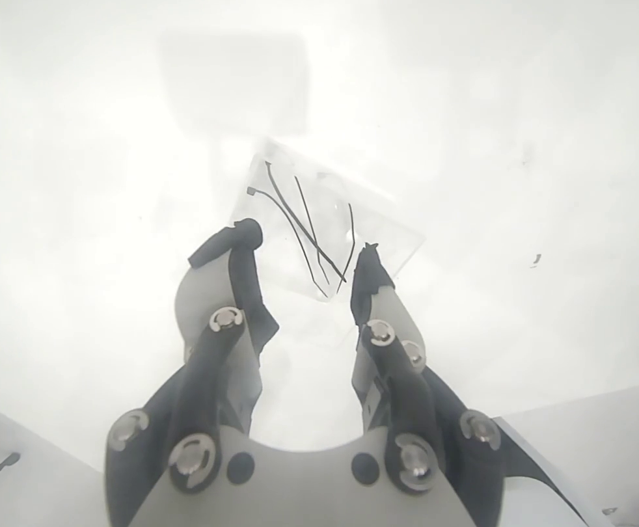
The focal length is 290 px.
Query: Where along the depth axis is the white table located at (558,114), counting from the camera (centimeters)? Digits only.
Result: 16.5
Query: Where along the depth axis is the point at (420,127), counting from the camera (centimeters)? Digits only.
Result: 16.2
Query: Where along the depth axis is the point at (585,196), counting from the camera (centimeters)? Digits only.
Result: 19.3
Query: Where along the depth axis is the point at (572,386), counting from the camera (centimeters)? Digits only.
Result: 30.6
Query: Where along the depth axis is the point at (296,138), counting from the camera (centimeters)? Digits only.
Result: 15.9
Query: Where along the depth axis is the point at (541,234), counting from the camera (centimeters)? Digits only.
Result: 20.6
